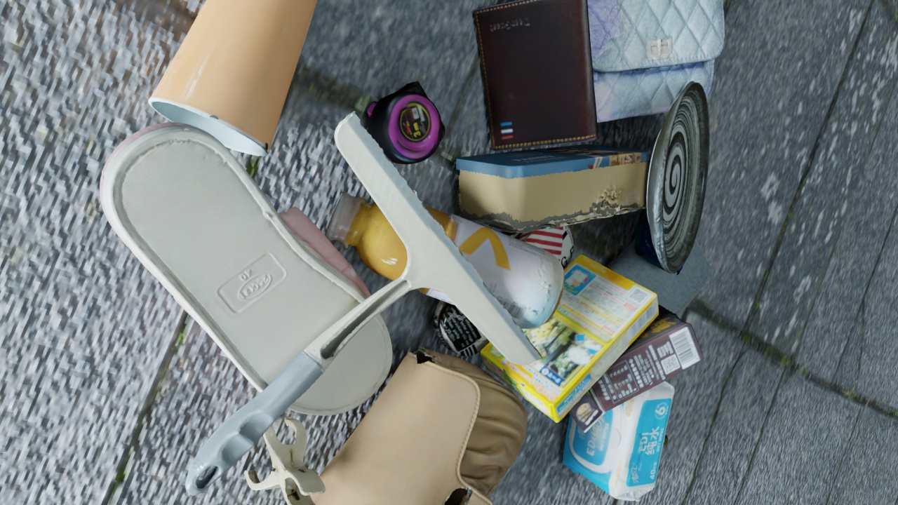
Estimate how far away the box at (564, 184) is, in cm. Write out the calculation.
Edge pixels: (458, 195), (646, 179)
Physical span: about 16.7 cm
Span in pixels = sqrt((646 - 458)^2 + (195 - 179)^2) = 189 px
Focal length: about 640 px
Distance = focal length * physical span / span in pixels = 640 * 16.7 / 189 = 56.6 cm
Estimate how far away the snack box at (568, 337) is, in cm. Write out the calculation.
Edge pixels: (632, 280), (522, 396)
Physical span: about 14.0 cm
Span in pixels = sqrt((632 - 522)^2 + (396 - 280)^2) = 160 px
Distance = focal length * physical span / span in pixels = 640 * 14.0 / 160 = 56.0 cm
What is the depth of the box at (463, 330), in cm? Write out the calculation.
Edge pixels: (444, 345), (567, 225)
Physical span: about 15.7 cm
Span in pixels = sqrt((567 - 444)^2 + (345 - 225)^2) = 172 px
Distance = focal length * physical span / span in pixels = 640 * 15.7 / 172 = 58.4 cm
